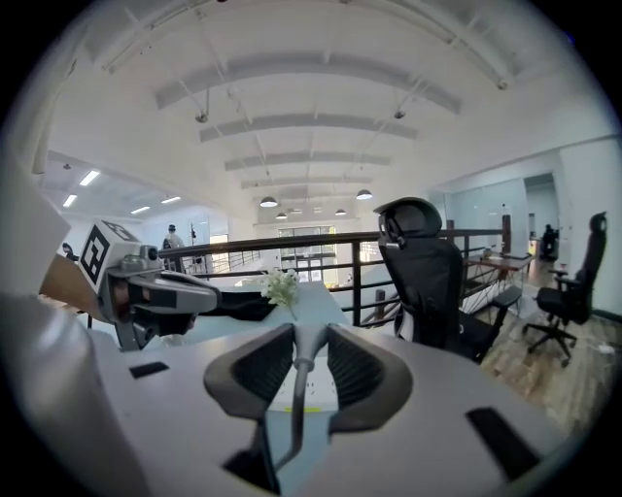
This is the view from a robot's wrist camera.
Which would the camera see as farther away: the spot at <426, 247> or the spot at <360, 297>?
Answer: the spot at <360, 297>
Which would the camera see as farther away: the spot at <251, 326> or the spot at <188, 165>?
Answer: the spot at <188, 165>
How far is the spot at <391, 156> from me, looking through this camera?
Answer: about 4.29m
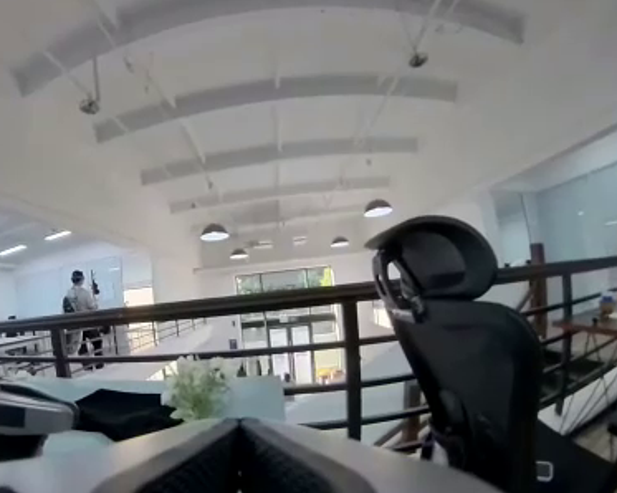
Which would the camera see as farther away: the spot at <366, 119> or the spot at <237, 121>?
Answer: the spot at <366, 119>
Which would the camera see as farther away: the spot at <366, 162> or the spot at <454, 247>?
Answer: the spot at <366, 162>
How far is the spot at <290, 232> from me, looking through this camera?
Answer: about 6.35m
